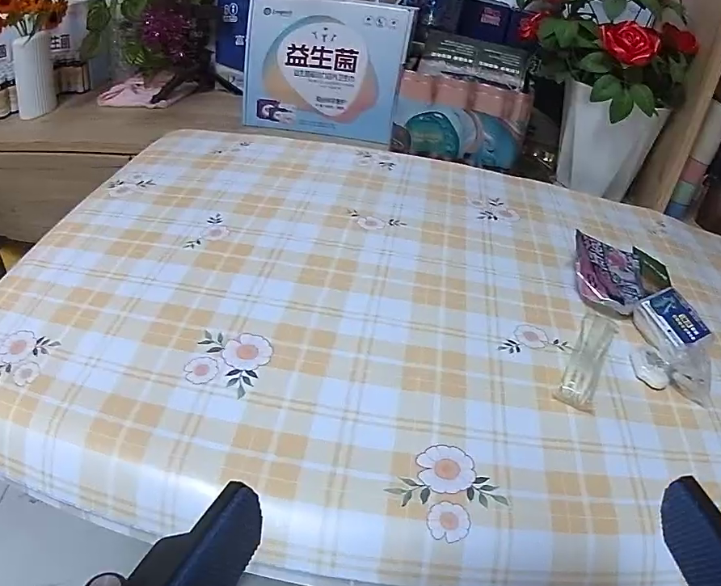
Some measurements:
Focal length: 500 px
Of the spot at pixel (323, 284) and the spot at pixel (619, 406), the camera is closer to the spot at pixel (619, 406).
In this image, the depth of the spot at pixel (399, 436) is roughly 0.33 meters.
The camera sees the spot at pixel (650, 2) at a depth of 0.49 meters.
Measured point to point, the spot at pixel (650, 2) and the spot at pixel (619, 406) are 0.53 meters apart.
